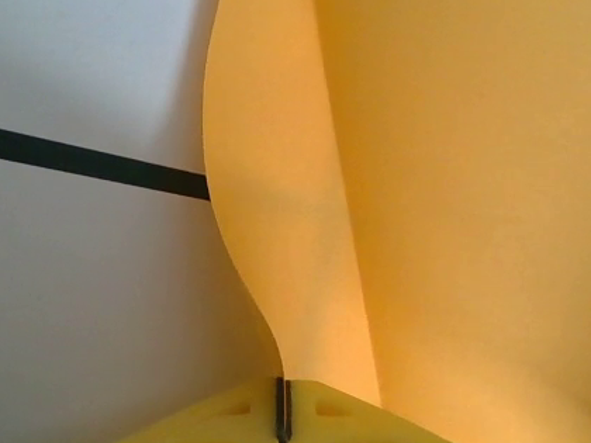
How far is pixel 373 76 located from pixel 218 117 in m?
0.03

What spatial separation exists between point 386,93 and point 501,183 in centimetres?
2.6

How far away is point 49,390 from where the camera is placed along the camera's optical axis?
0.08 meters

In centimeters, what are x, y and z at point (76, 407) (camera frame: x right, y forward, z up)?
(-3.2, 8.1, -2.7)

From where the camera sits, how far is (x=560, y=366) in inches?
4.29

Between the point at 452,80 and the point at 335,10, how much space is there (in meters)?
0.02

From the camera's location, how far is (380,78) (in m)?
0.10

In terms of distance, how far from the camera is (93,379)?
8.2 centimetres

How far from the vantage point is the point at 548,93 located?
3.78 inches

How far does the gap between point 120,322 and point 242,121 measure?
0.04m

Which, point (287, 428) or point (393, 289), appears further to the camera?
point (393, 289)

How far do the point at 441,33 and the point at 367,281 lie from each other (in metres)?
0.05

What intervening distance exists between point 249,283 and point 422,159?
0.04 m

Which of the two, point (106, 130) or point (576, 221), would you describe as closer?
point (106, 130)

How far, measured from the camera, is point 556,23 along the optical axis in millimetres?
93

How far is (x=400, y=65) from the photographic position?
0.314ft

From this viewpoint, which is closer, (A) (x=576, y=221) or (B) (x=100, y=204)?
(B) (x=100, y=204)

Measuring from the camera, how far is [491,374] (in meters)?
0.11

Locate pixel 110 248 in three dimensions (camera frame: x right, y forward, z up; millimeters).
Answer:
(-28, 83, -4)

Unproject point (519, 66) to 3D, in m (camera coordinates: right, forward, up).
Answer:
(0.038, 0.095, 0.026)

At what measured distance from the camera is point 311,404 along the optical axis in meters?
0.08
